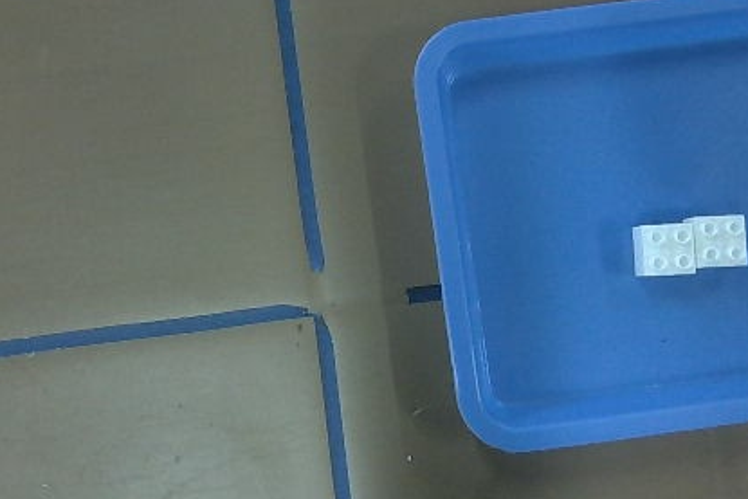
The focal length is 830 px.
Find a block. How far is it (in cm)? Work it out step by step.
Pixel: (665, 249)
Endpoints: (635, 251), (693, 248)
Span in the image = √((693 − 635)² + (251 − 248)²) = 58 px
True span ≈ 3.5 cm
Depth = focal length × true span / span in the image = 830 × 3.5 / 58 = 50.1 cm
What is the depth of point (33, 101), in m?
0.538
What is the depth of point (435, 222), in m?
0.501
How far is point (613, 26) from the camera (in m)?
0.515
